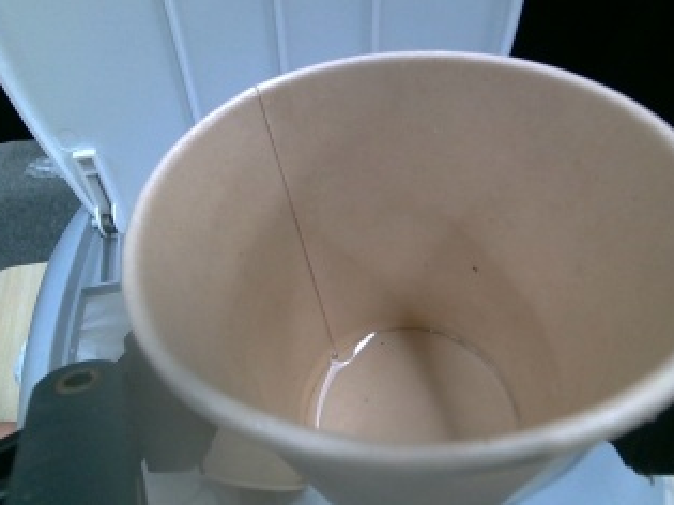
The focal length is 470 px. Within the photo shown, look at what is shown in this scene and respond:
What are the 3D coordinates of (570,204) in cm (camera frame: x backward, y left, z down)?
(-9.3, -4.8, -1.0)

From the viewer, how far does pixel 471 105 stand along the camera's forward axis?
0.10 meters

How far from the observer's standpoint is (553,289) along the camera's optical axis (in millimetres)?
109

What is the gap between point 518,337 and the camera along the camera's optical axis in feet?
0.44

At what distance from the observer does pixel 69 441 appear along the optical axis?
0.183 feet

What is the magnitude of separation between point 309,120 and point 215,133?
2.3cm

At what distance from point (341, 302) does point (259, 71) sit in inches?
3.34

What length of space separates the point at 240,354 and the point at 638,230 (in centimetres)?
7.8

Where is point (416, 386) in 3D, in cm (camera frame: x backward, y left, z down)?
(-15.8, -2.7, 4.6)

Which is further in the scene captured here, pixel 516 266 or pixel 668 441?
pixel 516 266

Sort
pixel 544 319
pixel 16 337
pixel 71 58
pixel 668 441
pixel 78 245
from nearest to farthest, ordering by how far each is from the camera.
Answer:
pixel 668 441, pixel 544 319, pixel 71 58, pixel 78 245, pixel 16 337

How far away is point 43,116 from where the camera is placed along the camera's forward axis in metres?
0.15

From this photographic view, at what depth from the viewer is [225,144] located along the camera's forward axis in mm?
91

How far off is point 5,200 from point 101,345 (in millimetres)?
1517

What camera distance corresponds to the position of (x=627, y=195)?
3.14 inches

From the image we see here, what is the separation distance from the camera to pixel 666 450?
0.07 meters

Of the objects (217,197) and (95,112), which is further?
(95,112)

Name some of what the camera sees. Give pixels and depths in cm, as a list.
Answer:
- cup (433,262): 15.1 cm
